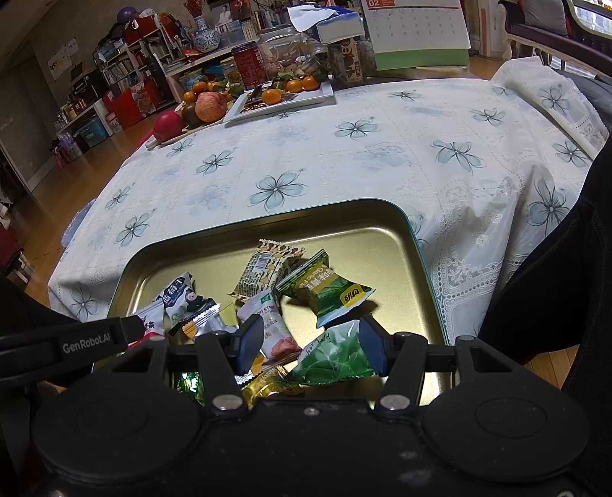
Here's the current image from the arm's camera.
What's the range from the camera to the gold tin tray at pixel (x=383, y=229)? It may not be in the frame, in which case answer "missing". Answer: About 270 millimeters.
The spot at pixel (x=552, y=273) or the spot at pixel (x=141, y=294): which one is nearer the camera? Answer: The spot at pixel (x=552, y=273).
